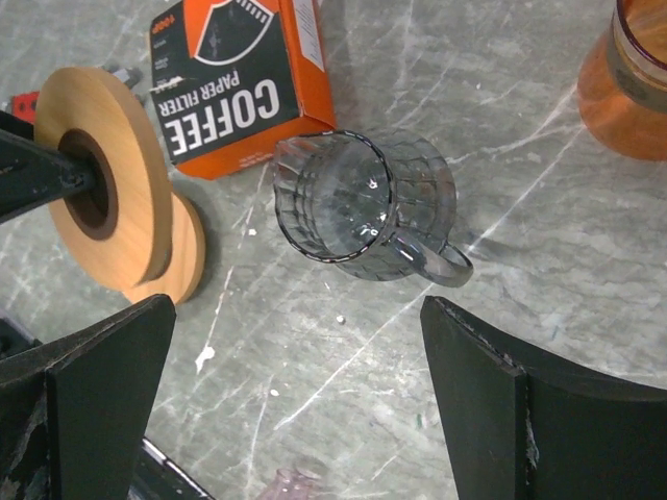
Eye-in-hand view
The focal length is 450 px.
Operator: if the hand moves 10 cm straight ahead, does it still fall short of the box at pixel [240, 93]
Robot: yes
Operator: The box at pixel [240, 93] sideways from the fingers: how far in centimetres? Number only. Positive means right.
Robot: -5.1
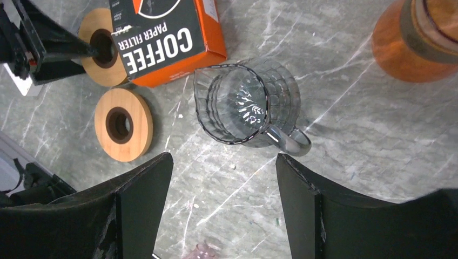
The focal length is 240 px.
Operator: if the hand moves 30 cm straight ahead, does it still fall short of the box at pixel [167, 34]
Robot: no
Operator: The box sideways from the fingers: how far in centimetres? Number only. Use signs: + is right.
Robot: -7.6
